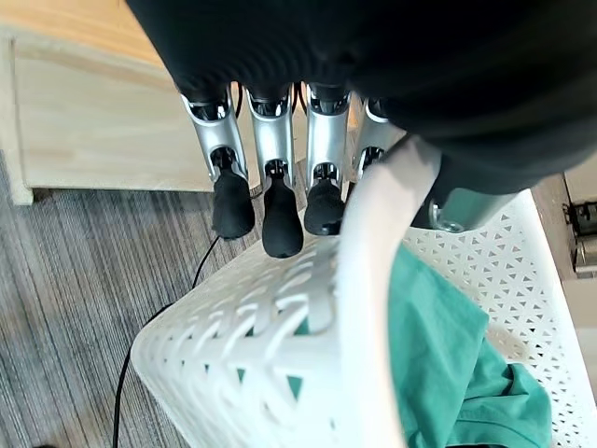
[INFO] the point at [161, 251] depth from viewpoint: 68.4 cm.
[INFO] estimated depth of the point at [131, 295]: 63.4 cm.
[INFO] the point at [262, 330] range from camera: 10.0 cm.
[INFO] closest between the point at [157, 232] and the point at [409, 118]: The point at [409, 118].
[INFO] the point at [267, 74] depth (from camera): 6.6 cm.
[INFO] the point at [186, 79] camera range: 7.1 cm.
